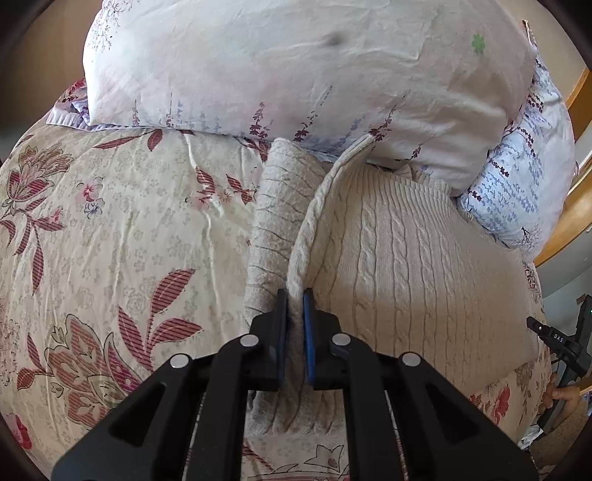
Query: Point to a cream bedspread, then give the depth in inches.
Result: (122,236), 5 inches
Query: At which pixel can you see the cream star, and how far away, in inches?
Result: cream star not visible
